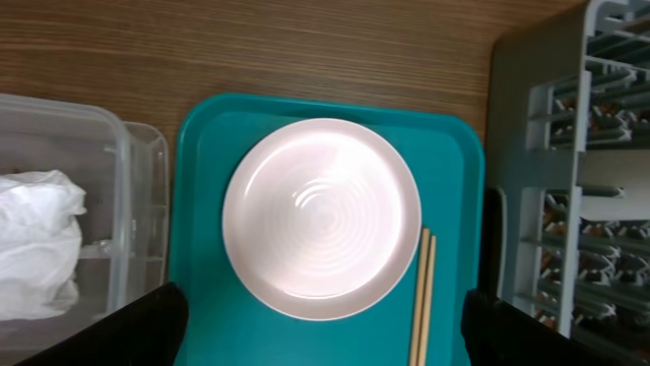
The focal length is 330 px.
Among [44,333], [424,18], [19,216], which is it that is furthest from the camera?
[424,18]

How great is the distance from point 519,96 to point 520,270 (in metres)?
0.17

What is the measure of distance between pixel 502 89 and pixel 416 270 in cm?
21.0

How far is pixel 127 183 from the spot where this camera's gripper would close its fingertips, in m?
0.16

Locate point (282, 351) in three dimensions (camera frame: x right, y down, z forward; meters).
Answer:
(-0.042, 0.162, 0.317)

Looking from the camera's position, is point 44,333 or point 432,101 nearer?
point 44,333

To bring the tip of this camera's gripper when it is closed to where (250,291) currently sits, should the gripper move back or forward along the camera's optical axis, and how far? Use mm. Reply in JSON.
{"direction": "forward", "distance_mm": 194}

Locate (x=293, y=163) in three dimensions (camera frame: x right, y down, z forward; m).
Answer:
(-0.031, -0.019, 0.308)

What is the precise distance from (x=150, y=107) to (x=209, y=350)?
227 mm

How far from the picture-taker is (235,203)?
291mm

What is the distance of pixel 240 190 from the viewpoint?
0.29 m

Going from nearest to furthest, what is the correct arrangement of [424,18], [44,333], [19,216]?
[19,216]
[44,333]
[424,18]

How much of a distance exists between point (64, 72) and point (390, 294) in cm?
36.0

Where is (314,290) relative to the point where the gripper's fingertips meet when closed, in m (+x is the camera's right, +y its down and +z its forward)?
(-0.010, 0.068, 0.220)

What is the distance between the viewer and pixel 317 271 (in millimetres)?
317

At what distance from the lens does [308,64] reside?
32.0 cm

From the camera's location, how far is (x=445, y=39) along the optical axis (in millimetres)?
351

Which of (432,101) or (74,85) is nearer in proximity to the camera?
(74,85)

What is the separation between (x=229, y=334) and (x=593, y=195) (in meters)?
0.36

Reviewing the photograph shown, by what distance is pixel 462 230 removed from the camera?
1.156ft

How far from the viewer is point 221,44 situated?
303mm

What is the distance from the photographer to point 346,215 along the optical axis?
1.061ft

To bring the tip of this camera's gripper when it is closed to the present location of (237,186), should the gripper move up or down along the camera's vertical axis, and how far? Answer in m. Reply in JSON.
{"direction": "up", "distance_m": 0.031}

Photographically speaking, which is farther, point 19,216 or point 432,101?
point 432,101

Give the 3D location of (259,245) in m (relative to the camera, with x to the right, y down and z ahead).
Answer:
(-0.061, 0.057, 0.305)

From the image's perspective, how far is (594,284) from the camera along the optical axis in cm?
37.2

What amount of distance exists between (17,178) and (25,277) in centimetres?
7.6
